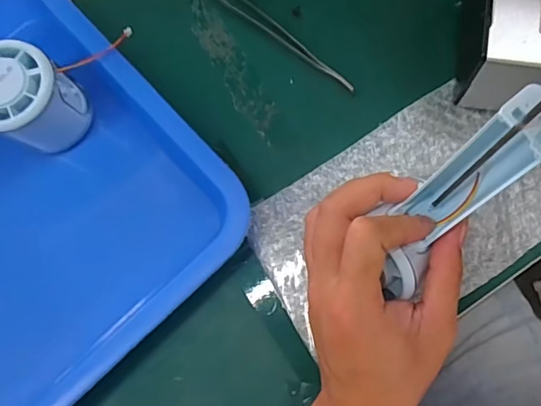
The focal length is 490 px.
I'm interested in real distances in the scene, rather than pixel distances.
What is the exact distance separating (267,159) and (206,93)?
0.066 meters

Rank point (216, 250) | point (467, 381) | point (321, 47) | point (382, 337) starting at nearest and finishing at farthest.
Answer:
point (382, 337) < point (216, 250) < point (321, 47) < point (467, 381)

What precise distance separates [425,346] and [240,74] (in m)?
0.225

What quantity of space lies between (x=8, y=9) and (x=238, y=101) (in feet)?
0.573

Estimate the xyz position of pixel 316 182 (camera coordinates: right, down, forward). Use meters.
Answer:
(0.031, -0.014, 0.330)

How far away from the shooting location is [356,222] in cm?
23.1

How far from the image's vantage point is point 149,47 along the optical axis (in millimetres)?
366

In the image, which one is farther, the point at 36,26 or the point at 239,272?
the point at 36,26

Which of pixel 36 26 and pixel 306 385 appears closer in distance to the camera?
pixel 306 385

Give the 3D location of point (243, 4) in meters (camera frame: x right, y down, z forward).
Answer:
(-0.020, -0.148, 0.366)

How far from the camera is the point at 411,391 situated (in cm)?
25.0

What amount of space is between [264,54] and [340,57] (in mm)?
55

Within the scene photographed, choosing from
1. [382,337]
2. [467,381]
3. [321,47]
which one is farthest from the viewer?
[467,381]

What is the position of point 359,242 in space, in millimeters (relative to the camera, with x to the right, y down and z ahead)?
(42, 18, 229)

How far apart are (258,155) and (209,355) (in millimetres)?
135

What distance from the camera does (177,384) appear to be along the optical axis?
0.327m

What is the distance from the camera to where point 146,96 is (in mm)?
330

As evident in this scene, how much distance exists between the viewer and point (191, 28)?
1.213ft

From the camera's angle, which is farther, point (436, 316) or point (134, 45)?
point (134, 45)

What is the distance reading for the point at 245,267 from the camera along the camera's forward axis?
33.5cm

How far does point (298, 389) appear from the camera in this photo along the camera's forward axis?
31.6 cm

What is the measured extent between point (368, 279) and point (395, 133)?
0.133m

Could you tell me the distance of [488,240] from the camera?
302 millimetres
